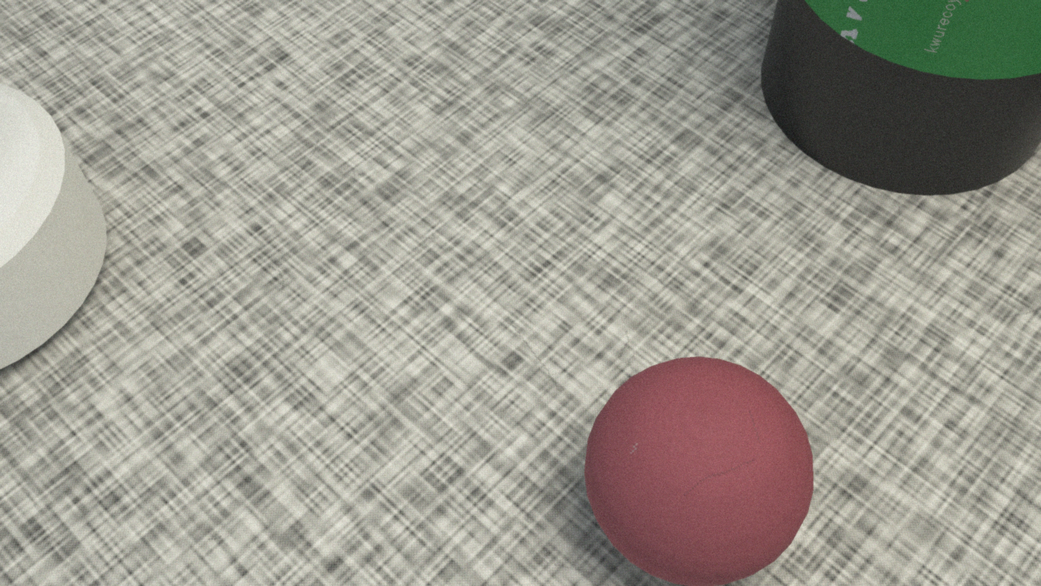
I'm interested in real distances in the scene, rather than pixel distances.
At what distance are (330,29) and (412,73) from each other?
0.031m

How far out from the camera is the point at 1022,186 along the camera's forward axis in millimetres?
263

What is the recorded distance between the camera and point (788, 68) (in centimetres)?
26.1

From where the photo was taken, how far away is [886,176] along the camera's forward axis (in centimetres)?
25.9

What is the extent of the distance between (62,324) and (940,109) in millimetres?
208

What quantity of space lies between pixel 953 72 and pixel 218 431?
0.180m

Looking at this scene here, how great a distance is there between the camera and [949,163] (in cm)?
25.2

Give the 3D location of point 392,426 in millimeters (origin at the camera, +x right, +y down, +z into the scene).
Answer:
(-28, 29, 227)

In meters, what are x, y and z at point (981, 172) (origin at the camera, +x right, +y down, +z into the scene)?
(0.114, -0.030, 0.257)

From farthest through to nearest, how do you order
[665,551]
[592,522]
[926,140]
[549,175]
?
[549,175] > [926,140] > [592,522] > [665,551]

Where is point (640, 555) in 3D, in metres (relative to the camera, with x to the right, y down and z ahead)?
(0.022, 0.047, 0.186)

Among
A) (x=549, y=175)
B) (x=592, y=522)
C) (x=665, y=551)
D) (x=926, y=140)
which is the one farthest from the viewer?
(x=549, y=175)

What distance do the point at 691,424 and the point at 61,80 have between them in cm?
20.9

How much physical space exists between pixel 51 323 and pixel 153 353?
0.076 feet

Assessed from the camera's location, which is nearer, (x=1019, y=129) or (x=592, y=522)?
(x=592, y=522)

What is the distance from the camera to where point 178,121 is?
28.0cm

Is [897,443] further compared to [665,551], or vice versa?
[897,443]

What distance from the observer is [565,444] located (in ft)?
0.736

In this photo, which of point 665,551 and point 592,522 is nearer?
point 665,551

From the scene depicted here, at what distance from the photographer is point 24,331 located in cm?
23.0

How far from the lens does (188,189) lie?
0.875 ft

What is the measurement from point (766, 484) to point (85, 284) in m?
0.161

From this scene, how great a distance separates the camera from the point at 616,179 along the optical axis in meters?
0.266
